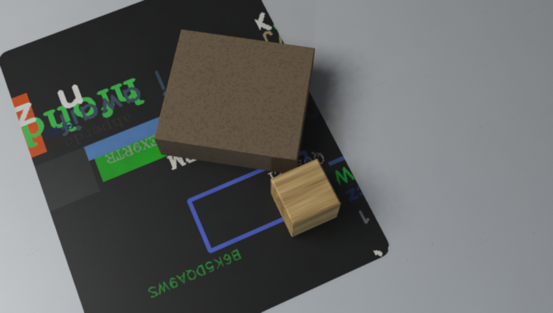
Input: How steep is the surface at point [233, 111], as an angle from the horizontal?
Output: About 0 deg.
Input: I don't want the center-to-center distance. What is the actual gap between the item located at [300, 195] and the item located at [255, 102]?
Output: About 0.3 inches.
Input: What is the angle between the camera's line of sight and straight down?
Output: About 21 deg.
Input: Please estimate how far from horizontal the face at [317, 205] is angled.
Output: About 0 deg.
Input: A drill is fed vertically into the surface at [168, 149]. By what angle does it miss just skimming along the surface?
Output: About 0 deg.
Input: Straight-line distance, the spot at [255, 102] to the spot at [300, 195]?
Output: About 3.9 inches.
